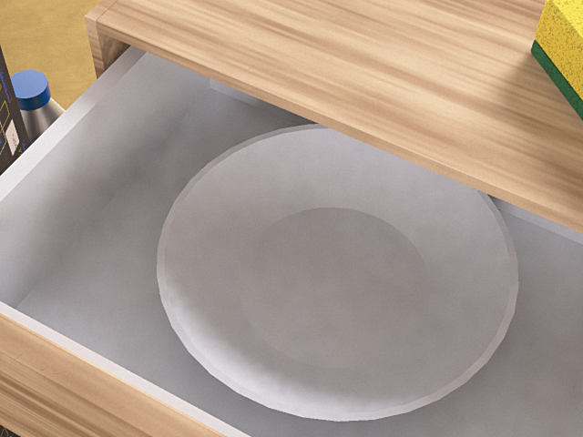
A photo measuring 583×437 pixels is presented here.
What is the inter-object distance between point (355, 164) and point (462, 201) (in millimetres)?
50

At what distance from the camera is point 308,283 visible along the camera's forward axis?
37.7 centimetres

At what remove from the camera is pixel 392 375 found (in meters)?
0.345

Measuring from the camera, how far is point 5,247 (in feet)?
1.136

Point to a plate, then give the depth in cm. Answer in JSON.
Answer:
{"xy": [335, 276], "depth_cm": 38.0}

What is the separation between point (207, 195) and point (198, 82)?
0.077 metres

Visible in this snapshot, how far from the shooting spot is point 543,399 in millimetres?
352

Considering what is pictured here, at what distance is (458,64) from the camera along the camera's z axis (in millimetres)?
351

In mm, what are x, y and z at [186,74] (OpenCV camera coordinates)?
(-49, -67, 422)

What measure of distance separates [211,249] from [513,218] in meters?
0.135

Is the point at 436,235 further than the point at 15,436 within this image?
No

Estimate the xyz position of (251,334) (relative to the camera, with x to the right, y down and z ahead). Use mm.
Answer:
(-16, 46, 360)

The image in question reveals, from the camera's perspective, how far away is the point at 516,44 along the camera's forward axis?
35.9 cm

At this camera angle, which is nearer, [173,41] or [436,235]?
[173,41]

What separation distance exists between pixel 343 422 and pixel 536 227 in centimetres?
12.9

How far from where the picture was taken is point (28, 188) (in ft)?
1.130

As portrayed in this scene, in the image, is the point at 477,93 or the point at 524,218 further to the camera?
the point at 524,218

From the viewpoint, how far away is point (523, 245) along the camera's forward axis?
0.396 meters
